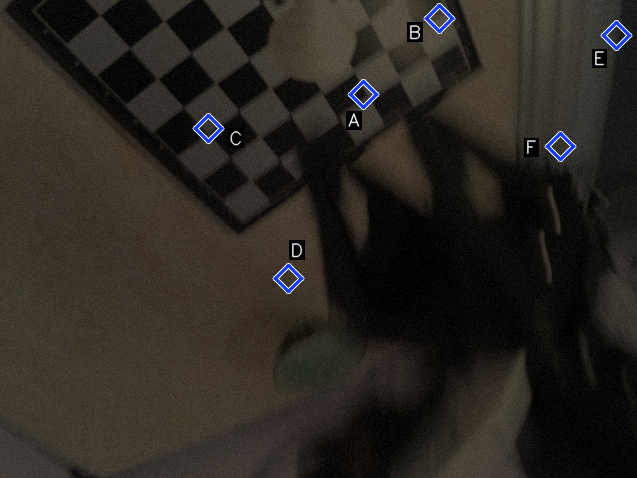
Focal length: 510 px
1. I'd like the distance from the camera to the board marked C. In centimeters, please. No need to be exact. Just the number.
40
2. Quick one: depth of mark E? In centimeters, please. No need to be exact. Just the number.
49
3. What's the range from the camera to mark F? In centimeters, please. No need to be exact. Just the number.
58
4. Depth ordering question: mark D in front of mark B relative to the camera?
nope
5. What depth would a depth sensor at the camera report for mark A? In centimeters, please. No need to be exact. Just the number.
43
